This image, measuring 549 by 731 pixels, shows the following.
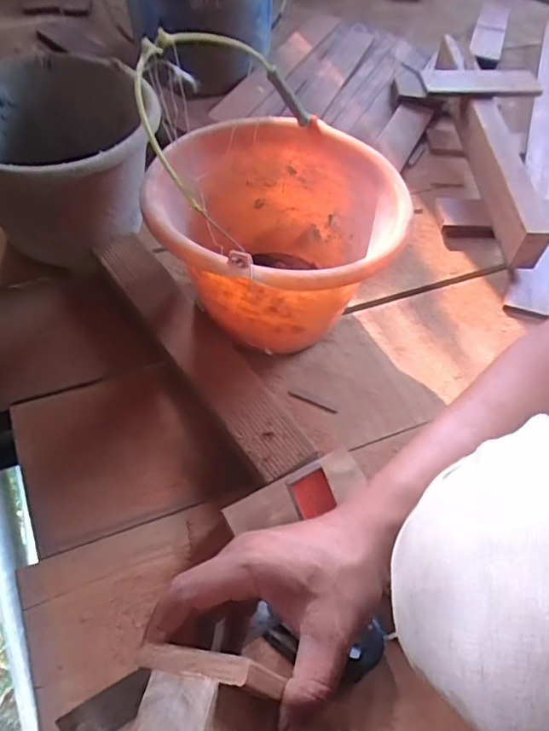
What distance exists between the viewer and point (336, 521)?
1.049 feet

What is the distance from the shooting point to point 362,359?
2.315 feet

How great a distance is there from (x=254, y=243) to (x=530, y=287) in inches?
16.27

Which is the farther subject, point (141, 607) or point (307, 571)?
point (141, 607)

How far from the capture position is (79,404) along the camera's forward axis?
0.651m

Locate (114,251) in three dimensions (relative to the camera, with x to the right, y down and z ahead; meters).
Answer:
(-0.221, -0.157, 0.741)

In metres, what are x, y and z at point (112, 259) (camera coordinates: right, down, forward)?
(-0.223, -0.145, 0.735)

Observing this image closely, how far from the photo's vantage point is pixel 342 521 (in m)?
0.320

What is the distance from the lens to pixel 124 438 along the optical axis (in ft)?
2.081

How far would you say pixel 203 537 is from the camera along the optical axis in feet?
1.862

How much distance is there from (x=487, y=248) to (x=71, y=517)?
0.697 metres

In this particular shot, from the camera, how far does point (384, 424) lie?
2.142ft

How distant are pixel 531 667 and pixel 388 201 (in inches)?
21.45

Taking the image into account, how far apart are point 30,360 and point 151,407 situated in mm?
170

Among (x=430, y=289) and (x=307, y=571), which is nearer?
(x=307, y=571)

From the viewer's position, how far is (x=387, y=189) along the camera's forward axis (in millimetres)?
635

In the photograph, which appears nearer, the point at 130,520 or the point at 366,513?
the point at 366,513

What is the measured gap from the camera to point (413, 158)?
0.973 m

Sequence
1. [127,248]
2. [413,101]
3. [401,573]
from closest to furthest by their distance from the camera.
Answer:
[401,573]
[127,248]
[413,101]

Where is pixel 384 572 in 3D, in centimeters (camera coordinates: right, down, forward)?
(6.2, 11.6, 30.1)

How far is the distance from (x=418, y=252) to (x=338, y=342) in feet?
0.737

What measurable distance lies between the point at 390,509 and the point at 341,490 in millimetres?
248

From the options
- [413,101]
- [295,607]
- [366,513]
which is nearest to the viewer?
[295,607]
